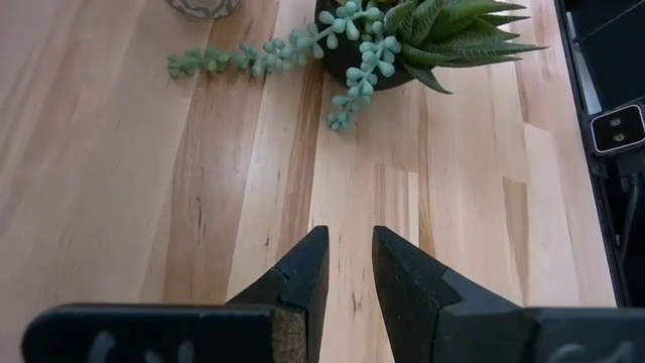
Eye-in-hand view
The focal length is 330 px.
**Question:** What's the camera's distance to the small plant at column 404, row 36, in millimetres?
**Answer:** approximately 193 millimetres

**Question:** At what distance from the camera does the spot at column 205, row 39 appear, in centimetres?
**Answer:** approximately 22.6 centimetres

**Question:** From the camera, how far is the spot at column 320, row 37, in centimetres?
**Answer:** approximately 20.7 centimetres

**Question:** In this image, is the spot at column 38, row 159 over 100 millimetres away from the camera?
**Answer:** yes

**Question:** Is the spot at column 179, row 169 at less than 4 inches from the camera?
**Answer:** no

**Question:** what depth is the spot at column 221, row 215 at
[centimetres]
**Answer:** approximately 19.6 centimetres

